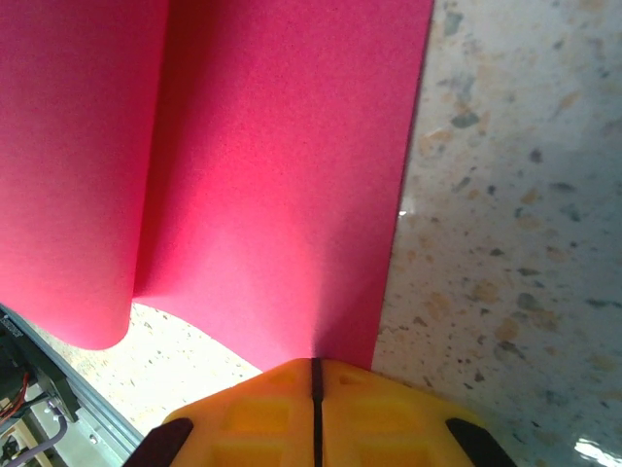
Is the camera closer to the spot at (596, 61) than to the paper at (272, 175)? yes
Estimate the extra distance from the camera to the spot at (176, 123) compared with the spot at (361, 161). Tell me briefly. Around 2.2 centimetres, I think.
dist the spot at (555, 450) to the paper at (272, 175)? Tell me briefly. I'd say 6.9 centimetres.
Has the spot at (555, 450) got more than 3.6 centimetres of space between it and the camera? yes
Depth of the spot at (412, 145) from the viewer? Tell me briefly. Roughly 5.6 centimetres from the viewpoint.
